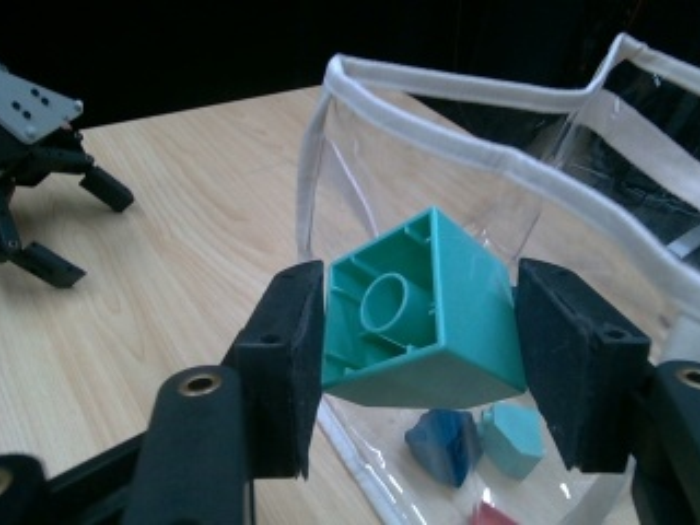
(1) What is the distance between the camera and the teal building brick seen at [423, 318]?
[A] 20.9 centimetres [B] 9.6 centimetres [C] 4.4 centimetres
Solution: B
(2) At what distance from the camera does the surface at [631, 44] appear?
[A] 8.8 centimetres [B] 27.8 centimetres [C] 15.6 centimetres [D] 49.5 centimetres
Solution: B
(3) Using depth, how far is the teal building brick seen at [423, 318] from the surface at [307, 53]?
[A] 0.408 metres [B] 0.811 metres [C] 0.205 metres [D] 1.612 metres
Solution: D
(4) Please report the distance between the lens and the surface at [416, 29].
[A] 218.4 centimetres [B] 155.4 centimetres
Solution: B
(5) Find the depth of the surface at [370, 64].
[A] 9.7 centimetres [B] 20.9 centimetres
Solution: B
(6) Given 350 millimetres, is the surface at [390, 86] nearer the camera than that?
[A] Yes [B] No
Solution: A
